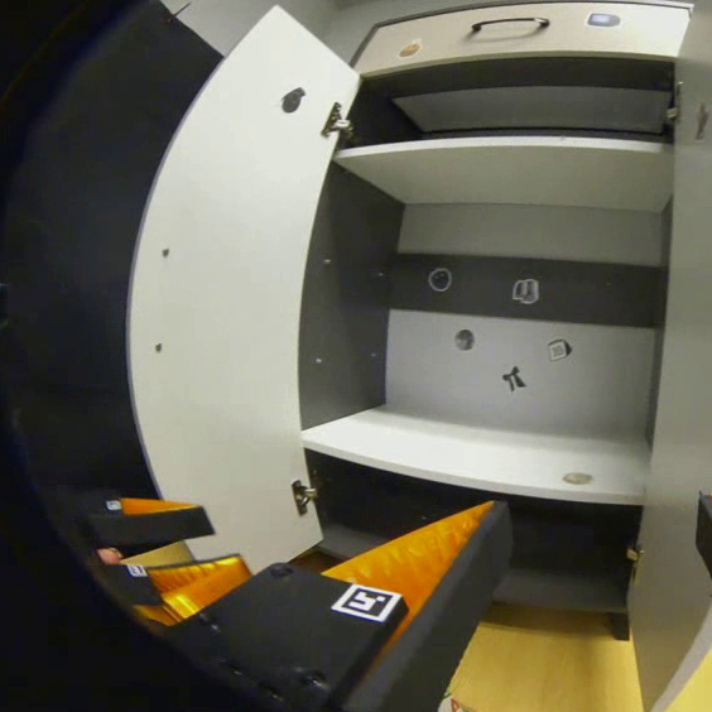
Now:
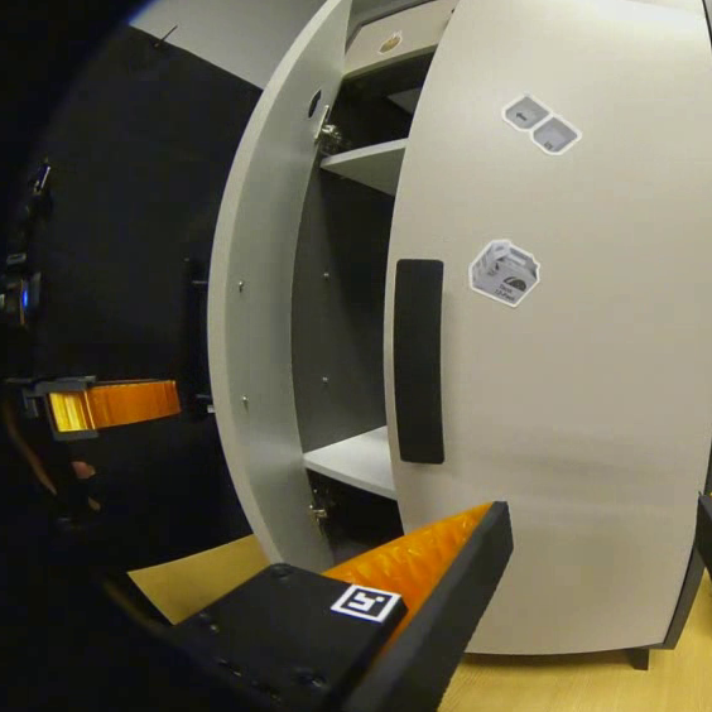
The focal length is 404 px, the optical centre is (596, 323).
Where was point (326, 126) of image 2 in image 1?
[342, 121]
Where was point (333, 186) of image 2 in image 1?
[339, 178]
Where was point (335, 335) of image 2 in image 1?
[331, 318]
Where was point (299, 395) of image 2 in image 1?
[301, 377]
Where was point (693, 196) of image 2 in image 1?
moved
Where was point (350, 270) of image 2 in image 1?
[347, 259]
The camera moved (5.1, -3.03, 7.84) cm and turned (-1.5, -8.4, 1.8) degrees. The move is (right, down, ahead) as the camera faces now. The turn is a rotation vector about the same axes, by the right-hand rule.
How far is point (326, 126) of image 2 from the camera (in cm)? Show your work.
Same point in image 1: (342, 121)
Lens distortion: too large to triangulate
Estimated depth ≈ 39.1 cm
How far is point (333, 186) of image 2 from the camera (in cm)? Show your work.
Same point in image 1: (339, 178)
Lens distortion: too large to triangulate
Estimated depth ≈ 45.2 cm
